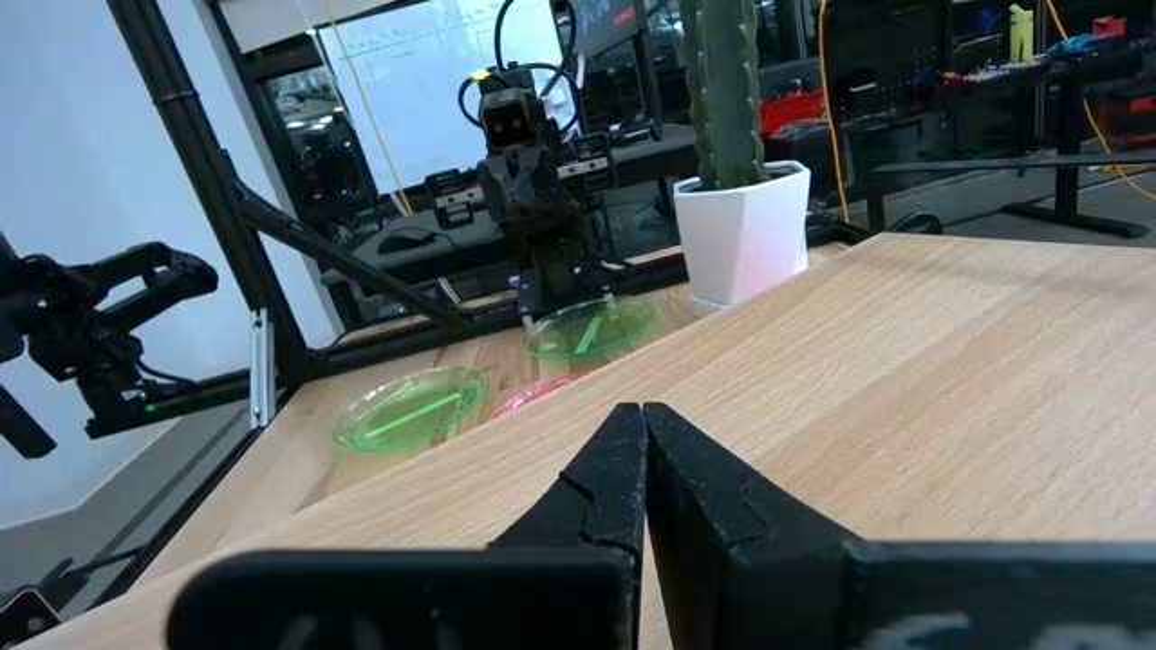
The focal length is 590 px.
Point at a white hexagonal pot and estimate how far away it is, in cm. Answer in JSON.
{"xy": [741, 224], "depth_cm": 55.6}
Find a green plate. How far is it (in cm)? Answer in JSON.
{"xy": [407, 412], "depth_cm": 60.3}
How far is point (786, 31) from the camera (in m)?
3.25
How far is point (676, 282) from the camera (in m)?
0.79
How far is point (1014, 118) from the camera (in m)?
4.14
